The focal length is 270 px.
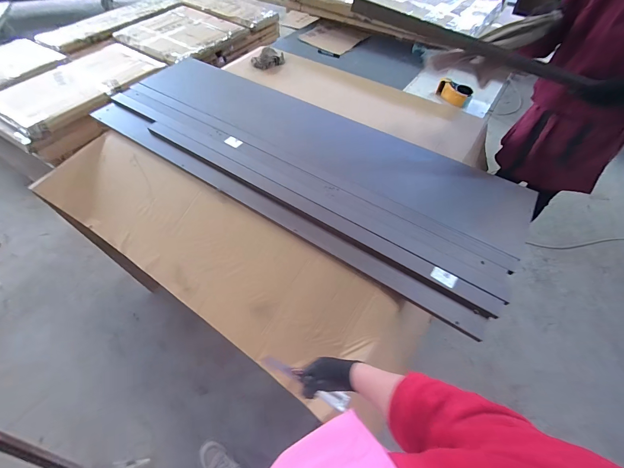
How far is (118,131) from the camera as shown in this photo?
3.555 feet

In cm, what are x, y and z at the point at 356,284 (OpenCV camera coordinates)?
(12.3, 14.1, 76.1)

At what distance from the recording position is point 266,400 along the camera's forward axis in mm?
1212

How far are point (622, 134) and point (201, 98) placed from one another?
1535 mm

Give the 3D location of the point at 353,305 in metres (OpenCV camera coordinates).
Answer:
(0.114, 0.198, 0.752)

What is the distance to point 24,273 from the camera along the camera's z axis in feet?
4.796

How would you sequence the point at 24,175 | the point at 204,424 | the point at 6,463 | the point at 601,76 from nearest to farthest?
the point at 6,463 → the point at 601,76 → the point at 204,424 → the point at 24,175

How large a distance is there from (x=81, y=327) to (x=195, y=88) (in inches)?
50.34

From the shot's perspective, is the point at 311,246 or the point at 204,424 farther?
the point at 204,424

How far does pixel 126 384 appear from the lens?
4.034 ft

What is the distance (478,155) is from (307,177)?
80.8cm

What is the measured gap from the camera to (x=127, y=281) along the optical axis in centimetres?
144.4

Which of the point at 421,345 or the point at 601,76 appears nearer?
the point at 601,76

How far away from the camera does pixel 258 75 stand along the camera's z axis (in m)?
1.438

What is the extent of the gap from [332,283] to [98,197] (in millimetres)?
914

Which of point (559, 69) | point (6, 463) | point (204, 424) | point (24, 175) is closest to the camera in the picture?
point (6, 463)

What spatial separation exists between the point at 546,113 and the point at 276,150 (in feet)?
3.332

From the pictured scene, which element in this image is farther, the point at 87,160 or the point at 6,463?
the point at 87,160

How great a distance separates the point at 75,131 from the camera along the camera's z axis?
5.778ft

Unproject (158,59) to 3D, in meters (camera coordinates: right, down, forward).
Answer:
(-1.199, -1.368, 2.138)

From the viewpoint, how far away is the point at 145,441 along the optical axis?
1.089 m

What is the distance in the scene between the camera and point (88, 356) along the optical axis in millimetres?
1276

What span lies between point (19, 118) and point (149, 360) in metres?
1.707
